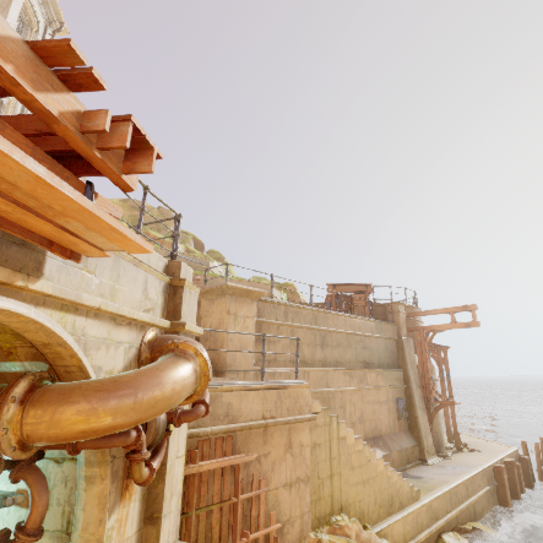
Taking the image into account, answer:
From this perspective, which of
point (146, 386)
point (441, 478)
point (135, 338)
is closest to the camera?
point (146, 386)

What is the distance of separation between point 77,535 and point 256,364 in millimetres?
7900

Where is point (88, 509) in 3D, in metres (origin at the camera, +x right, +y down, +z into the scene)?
(-1.86, 2.43, 4.53)

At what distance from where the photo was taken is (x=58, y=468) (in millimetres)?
4704

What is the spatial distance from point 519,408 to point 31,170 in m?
87.9

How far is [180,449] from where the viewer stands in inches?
241

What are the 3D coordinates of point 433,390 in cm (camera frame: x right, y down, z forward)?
(774, 553, 1872)

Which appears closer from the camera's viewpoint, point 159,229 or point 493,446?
point 493,446

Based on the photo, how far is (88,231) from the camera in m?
3.12

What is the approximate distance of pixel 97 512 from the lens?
4.52 m

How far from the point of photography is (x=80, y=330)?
13.4ft

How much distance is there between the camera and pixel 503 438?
3947cm

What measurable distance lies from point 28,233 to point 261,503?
6.75m

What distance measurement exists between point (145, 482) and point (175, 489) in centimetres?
119

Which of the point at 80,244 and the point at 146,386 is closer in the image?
the point at 80,244

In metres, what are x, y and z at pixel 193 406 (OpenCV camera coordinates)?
(-1.03, 1.78, 5.62)

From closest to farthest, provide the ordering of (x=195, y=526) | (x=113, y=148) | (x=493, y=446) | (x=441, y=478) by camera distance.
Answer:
(x=113, y=148), (x=195, y=526), (x=441, y=478), (x=493, y=446)

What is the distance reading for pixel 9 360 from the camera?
13.9 ft

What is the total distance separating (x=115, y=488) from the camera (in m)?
4.78

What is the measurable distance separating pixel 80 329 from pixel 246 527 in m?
5.44

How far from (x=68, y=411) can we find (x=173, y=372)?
3.20 feet

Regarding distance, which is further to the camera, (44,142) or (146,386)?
(146,386)

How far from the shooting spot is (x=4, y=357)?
4.22 meters
